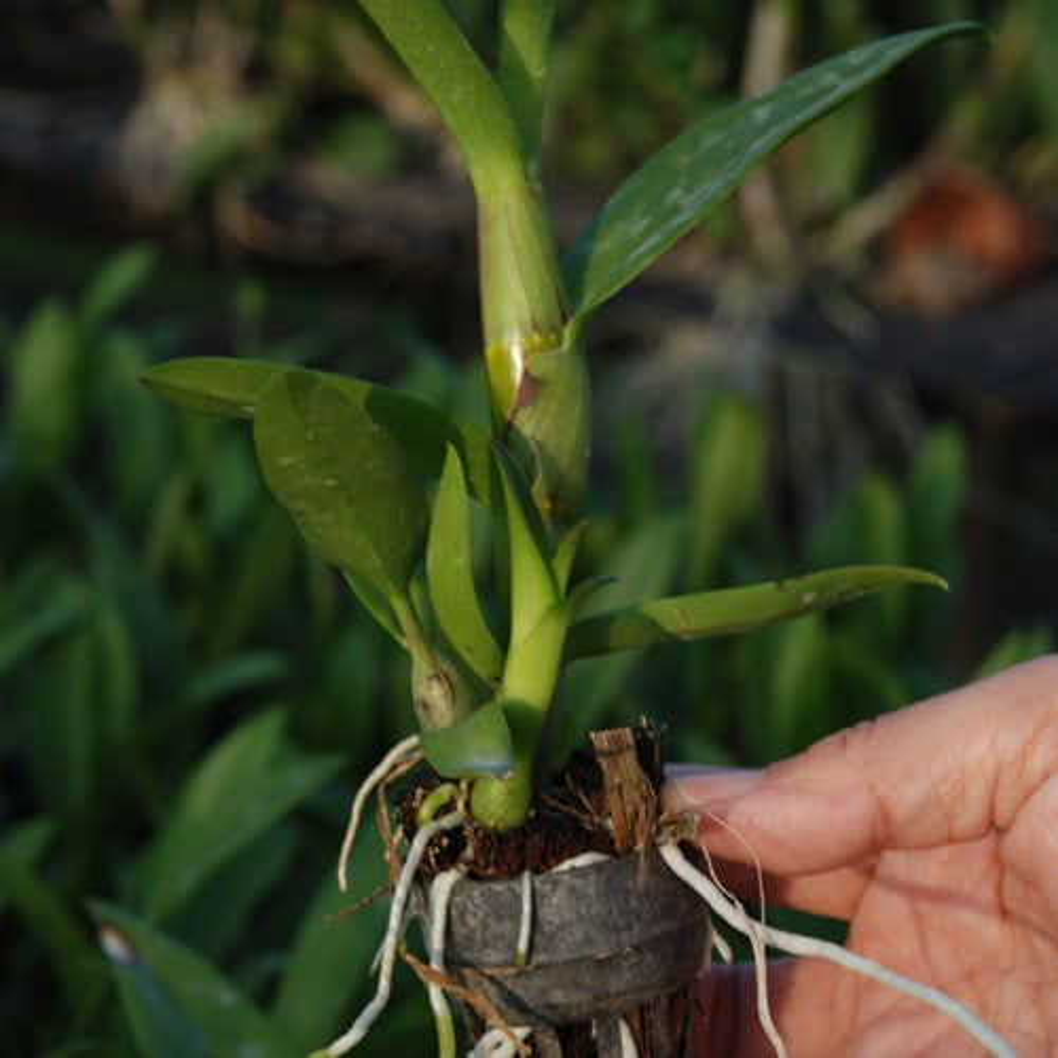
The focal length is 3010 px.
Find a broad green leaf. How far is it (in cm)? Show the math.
Position in the image: (716, 166)
Edges: (568, 276), (970, 22)
Size in pixels = sqrt((970 - 568)**2 + (276 - 22)**2) = 476 px
Real size ~ 7.8 cm
Depth = focal length * real size / size in pixels = 3010 * 7.8 / 476 = 49.3 cm
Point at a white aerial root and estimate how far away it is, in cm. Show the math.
Position in the image: (362, 800)
Edges: (339, 885), (409, 735)
Size in pixels = sqrt((409 - 339)**2 + (885 - 735)**2) = 166 px
Real size ~ 2.7 cm
Depth = focal length * real size / size in pixels = 3010 * 2.7 / 166 = 49.0 cm
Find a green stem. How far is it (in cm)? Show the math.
Position in the image: (432, 676)
Edges: (400, 599), (451, 722)
Size in pixels = sqrt((451 - 400)**2 + (722 - 599)**2) = 133 px
Real size ~ 2.2 cm
Depth = focal length * real size / size in pixels = 3010 * 2.2 / 133 = 49.8 cm
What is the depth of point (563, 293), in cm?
48.9
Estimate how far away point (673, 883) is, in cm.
48.8
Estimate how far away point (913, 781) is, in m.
0.54
